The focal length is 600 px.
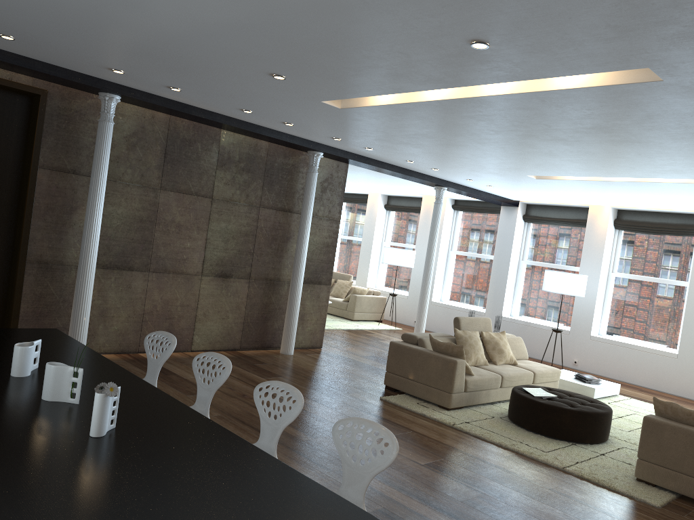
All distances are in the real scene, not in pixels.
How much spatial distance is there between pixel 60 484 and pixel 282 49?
10.6 ft

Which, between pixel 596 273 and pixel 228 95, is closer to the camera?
pixel 228 95

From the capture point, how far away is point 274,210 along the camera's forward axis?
843cm

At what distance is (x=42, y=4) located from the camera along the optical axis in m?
4.08

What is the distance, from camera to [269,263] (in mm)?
8469

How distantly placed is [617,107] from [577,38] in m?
1.43

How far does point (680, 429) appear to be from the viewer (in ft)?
16.3

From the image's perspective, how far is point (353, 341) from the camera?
34.4 ft

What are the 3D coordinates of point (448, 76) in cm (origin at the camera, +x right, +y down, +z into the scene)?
(74, -133, 437)

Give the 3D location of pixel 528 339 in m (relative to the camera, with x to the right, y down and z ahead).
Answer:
(3.52, 1.54, 11.66)

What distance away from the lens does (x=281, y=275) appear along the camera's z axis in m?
8.65

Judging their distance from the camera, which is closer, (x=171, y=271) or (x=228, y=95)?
(x=228, y=95)

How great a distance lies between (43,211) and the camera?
20.8 ft

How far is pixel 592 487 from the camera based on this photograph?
4.92 m

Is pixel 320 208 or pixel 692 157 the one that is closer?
pixel 692 157

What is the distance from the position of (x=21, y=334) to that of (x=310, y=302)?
5172 mm

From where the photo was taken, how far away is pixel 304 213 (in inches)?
333

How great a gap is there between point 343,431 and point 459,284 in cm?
1059

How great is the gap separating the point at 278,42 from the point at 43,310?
13.7 ft

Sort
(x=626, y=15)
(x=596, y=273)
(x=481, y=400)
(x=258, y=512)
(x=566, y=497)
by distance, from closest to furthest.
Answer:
(x=258, y=512) < (x=626, y=15) < (x=566, y=497) < (x=481, y=400) < (x=596, y=273)

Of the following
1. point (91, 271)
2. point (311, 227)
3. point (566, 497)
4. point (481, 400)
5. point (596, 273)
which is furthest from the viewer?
point (596, 273)

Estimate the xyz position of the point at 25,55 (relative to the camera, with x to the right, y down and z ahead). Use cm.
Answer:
(-301, -192, 562)

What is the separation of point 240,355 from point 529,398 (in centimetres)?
376
